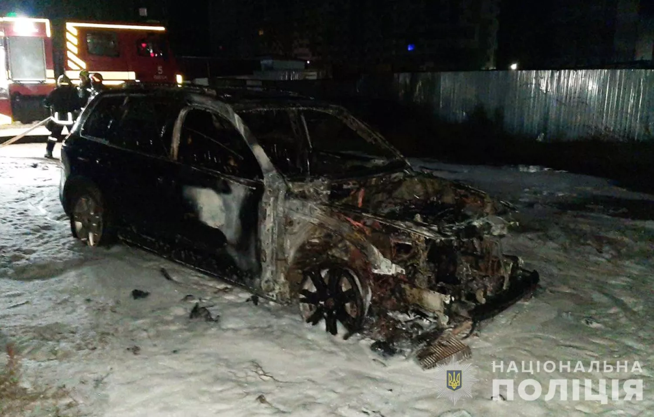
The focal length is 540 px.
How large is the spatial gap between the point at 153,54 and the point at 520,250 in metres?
12.1

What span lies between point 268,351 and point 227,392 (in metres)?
0.53

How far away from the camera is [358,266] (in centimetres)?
373

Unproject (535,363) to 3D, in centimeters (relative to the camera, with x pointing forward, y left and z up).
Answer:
(361, -138, -103)

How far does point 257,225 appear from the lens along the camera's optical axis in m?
3.98

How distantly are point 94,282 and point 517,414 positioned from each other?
3.55 meters

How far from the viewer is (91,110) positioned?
18.0 feet

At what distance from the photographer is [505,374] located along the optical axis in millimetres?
3455

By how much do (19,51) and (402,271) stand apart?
1423 centimetres

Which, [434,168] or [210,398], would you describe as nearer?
[210,398]

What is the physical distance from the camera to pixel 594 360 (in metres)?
3.67

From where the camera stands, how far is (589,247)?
6031 millimetres

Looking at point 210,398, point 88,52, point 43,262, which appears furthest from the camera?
point 88,52

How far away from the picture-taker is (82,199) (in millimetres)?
5484

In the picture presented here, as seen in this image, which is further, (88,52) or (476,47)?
(476,47)

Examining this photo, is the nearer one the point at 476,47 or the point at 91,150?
the point at 91,150

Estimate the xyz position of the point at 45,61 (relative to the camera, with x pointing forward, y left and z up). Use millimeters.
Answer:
(14266, 7392, 3853)

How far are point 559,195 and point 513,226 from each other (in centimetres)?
536

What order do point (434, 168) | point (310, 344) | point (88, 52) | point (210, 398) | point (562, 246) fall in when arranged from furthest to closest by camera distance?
point (88, 52) > point (434, 168) > point (562, 246) > point (310, 344) > point (210, 398)

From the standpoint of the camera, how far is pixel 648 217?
7465 millimetres

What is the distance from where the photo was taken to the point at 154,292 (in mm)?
4559

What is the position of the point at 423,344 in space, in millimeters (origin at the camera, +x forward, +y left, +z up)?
(3703, -657, -926)

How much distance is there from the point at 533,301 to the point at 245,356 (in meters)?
2.48
